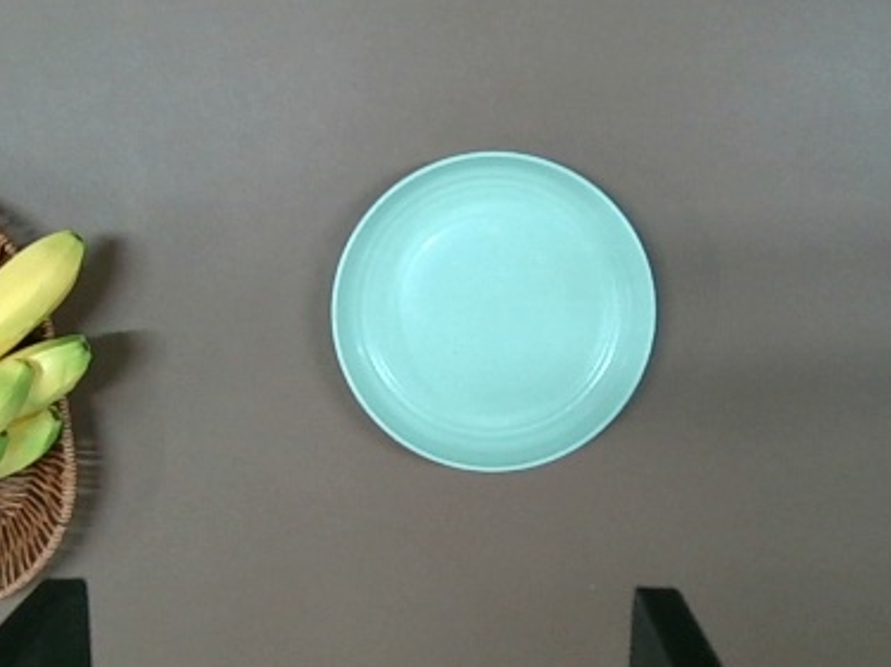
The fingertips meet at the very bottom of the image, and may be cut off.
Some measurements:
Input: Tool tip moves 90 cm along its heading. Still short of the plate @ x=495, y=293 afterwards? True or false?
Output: False.
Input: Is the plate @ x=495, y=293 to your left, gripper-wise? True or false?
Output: False.
